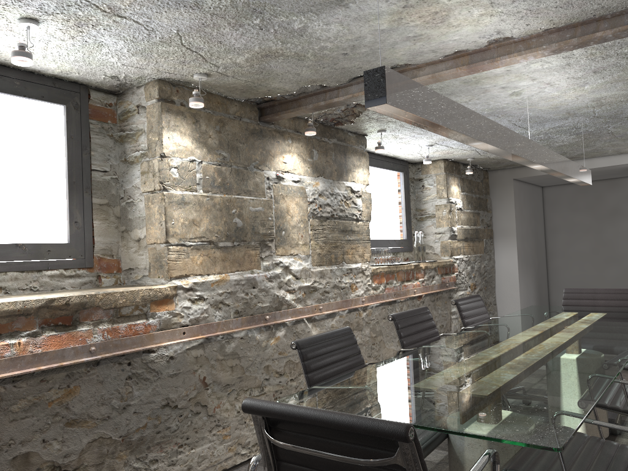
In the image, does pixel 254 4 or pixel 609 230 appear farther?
pixel 609 230

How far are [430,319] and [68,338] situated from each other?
2084mm

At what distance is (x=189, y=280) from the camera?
2907 millimetres

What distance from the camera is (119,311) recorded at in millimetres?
2541

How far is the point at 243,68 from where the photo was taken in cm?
275

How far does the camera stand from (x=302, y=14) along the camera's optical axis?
7.07 feet

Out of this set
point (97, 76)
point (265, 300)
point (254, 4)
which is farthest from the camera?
point (265, 300)

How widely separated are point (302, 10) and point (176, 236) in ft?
4.35

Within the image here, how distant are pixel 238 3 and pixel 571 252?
22.4ft

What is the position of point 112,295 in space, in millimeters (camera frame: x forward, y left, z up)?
(2508, 929, -279)

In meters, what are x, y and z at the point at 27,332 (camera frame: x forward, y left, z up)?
(2.20, 1.16, -0.39)

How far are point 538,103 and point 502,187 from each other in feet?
10.5

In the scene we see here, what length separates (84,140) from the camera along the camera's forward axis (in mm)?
2860

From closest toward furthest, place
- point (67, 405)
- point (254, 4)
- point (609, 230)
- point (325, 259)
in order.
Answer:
point (254, 4)
point (67, 405)
point (325, 259)
point (609, 230)

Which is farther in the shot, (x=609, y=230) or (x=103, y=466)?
(x=609, y=230)

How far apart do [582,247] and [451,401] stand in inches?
259

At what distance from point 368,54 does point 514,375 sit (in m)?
1.60

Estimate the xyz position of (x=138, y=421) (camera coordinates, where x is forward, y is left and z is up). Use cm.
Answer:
(261, 84, -89)

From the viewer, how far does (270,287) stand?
3402 millimetres

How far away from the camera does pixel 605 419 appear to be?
331cm

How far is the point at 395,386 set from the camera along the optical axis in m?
1.97

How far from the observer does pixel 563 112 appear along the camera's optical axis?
397cm

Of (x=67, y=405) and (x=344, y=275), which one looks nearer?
(x=67, y=405)
